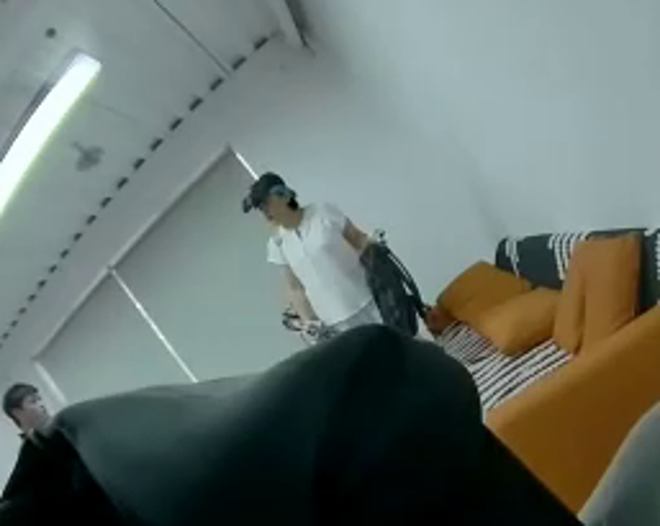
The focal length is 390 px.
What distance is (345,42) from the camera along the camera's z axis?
8.203ft

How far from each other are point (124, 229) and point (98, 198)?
372mm

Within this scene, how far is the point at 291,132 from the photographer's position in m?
3.190

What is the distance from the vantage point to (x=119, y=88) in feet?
7.824

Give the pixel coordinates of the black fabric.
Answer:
(283, 473)

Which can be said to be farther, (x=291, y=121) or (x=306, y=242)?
(x=291, y=121)

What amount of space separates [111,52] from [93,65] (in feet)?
1.873

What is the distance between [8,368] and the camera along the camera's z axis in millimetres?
3722

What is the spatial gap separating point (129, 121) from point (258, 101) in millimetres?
1020

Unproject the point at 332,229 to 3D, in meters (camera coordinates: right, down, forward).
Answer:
(0.014, -0.167, 1.992)

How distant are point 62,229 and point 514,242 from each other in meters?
3.516

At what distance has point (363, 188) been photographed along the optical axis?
3.088 meters

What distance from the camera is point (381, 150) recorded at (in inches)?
119.47

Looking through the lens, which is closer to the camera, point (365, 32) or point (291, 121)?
point (365, 32)

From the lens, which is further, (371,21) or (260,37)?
(260,37)

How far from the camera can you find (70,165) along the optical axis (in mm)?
2589

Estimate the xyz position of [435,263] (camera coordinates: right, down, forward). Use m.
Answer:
(0.794, -0.017, 3.001)

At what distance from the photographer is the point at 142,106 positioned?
2719 millimetres
